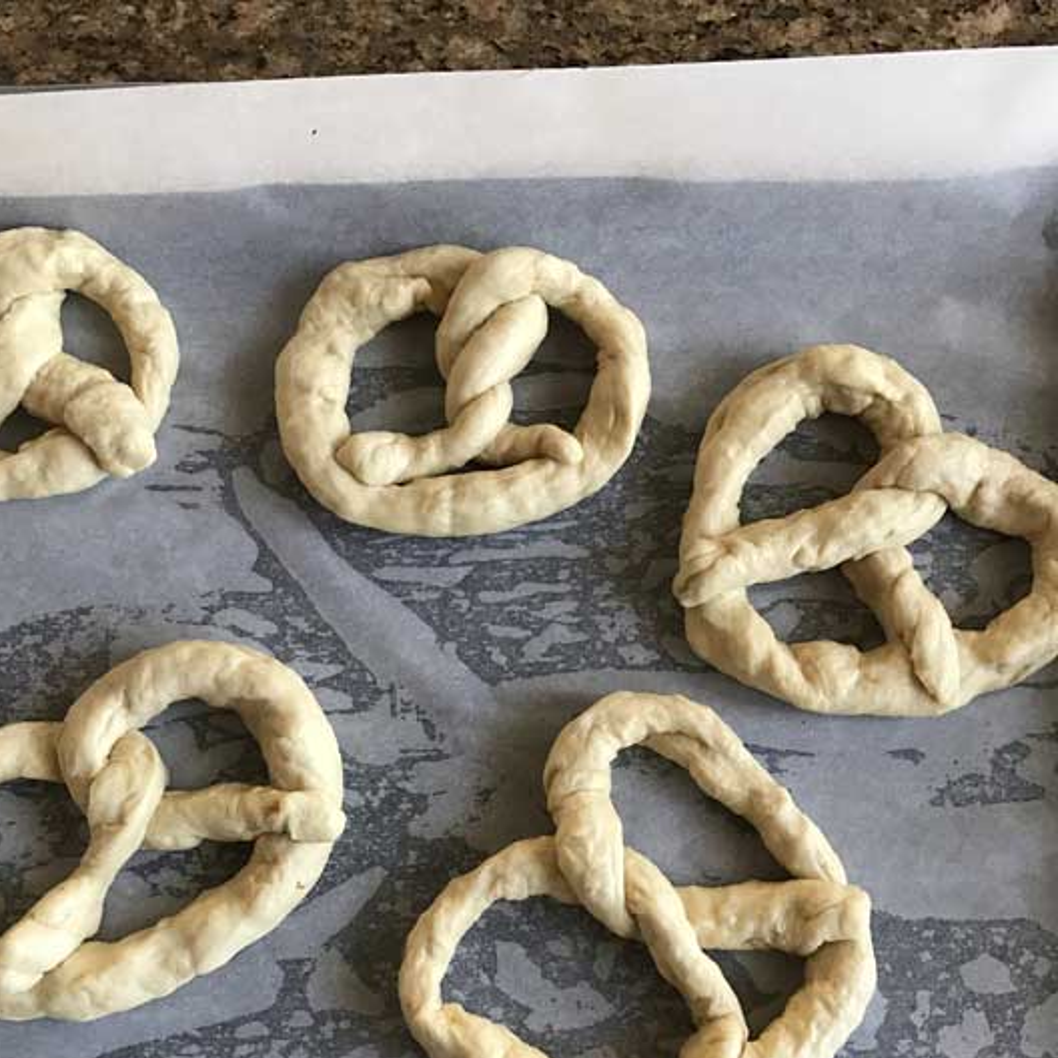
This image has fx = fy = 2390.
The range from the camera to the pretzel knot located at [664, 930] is 24.8 in.
